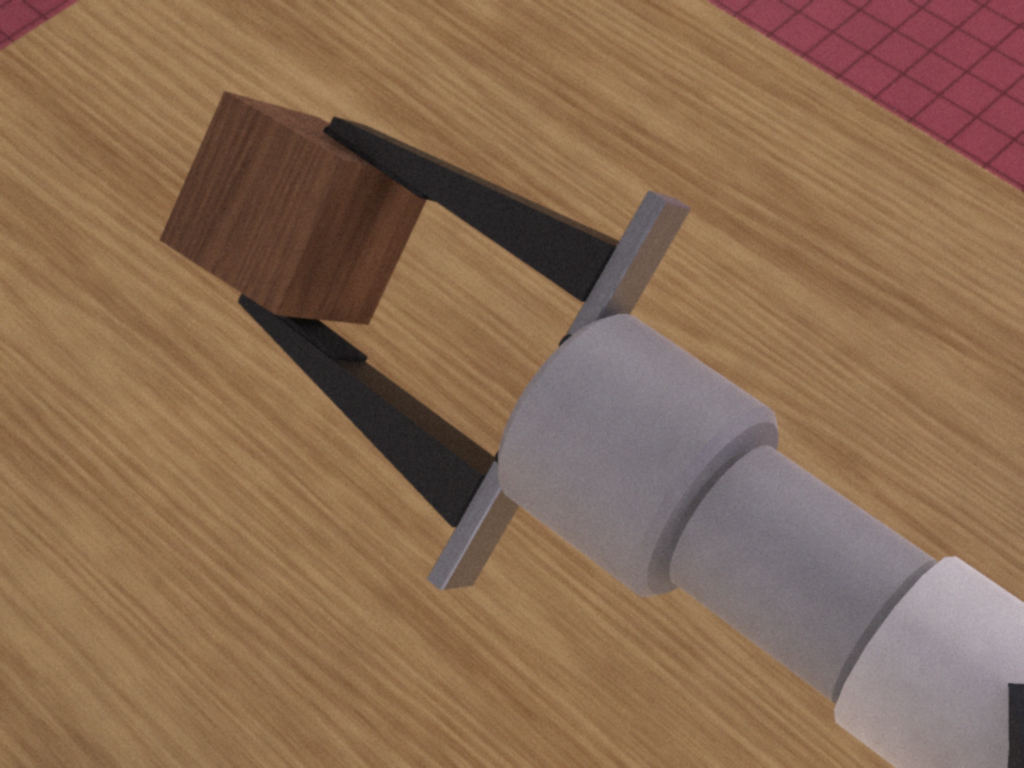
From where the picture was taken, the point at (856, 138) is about 66.7 cm away.
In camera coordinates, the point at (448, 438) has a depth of 50.2 cm.
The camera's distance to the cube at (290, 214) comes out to 50.3 cm.
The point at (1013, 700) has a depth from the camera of 40.2 cm.
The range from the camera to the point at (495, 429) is 59.7 cm.
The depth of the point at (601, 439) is 45.0 cm.
